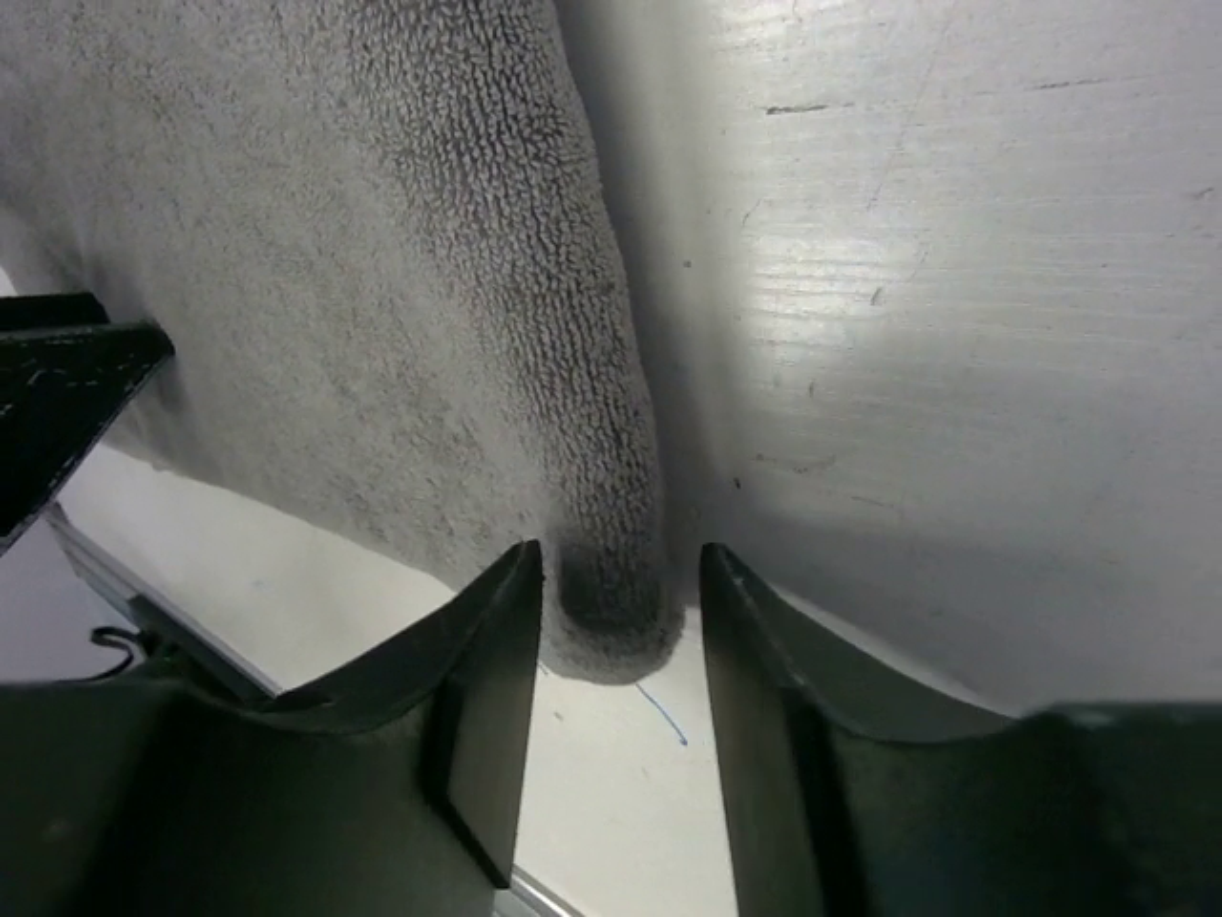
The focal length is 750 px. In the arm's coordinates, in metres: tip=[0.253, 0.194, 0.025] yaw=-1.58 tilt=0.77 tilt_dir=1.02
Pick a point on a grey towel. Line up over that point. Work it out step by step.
Grey towel: pixel (340, 191)
Where the gripper would land: (619, 560)
Error right in the image ≈ -0.079 m
Error up in the image ≈ 0.062 m
Image right, in the arm's axes = (cos(yaw), sin(yaw)) = (cos(-1.58), sin(-1.58)) = (-0.009, -1.000)
Image up, in the arm's axes = (-sin(yaw), cos(yaw)) = (1.000, -0.009)
Move = error right × image right + error up × image up = -0.079 × (-0.009, -1.000) + 0.062 × (1.000, -0.009) = (0.063, 0.078) m
Goal = tip + move = (0.253, 0.194) + (0.063, 0.078) = (0.316, 0.272) m
Distance to move = √(0.063² + 0.078²) = 0.100 m
Lined up before moving (within 0.02 m)? 0.100 ≥ 0.02, so no
